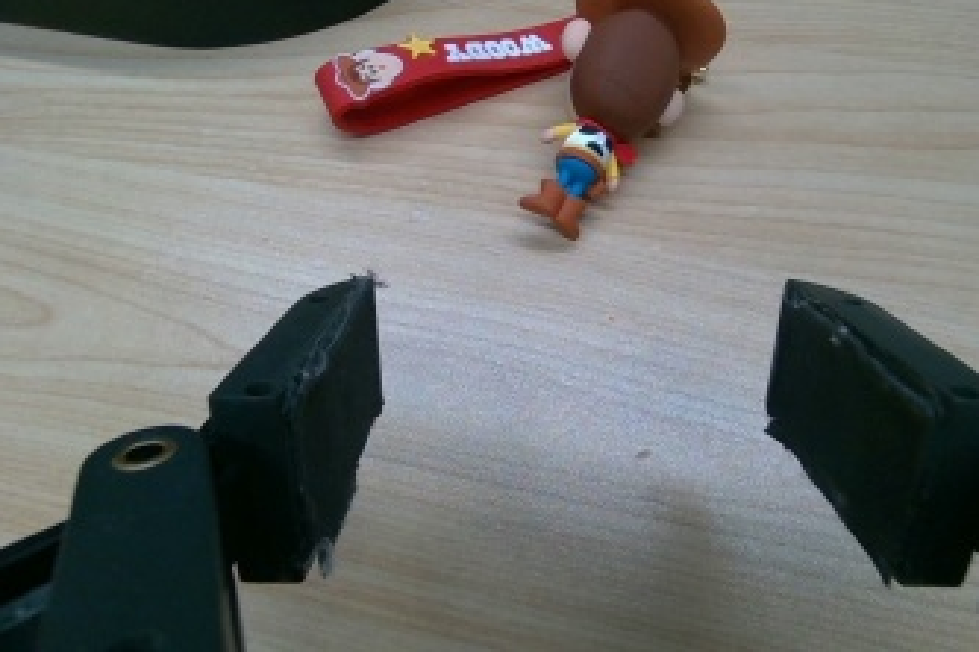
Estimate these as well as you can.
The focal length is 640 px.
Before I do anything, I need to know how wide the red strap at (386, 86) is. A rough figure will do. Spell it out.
two centimetres

